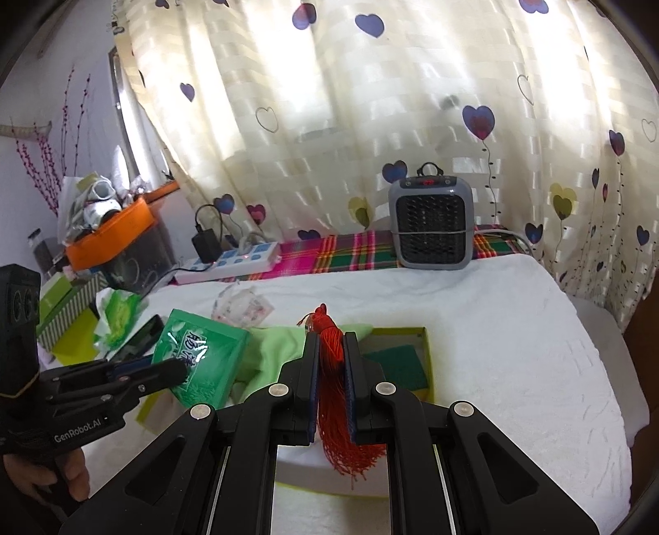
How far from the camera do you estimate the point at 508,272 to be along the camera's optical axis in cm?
28.7

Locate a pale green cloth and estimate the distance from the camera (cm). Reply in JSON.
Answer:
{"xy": [272, 354], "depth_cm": 19.5}

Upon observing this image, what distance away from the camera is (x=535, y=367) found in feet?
0.565

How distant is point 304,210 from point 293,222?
0.042 meters

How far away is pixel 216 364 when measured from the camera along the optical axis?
0.156 meters

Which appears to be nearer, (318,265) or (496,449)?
(496,449)

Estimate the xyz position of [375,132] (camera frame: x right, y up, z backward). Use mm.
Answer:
(78, 235, -363)

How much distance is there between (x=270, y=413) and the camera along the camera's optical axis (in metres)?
0.064

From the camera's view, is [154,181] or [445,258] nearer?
[445,258]

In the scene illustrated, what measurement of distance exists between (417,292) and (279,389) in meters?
0.271

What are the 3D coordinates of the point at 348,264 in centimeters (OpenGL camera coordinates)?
(3.5, 1.9, -42.0)

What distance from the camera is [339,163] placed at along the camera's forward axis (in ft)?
1.389

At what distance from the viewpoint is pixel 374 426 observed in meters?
0.064

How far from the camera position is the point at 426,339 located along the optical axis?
0.673 feet

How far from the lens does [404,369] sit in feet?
0.625

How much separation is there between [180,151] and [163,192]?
20.8 centimetres

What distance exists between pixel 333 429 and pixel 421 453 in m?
0.069

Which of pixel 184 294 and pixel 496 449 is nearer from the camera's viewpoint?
pixel 496 449
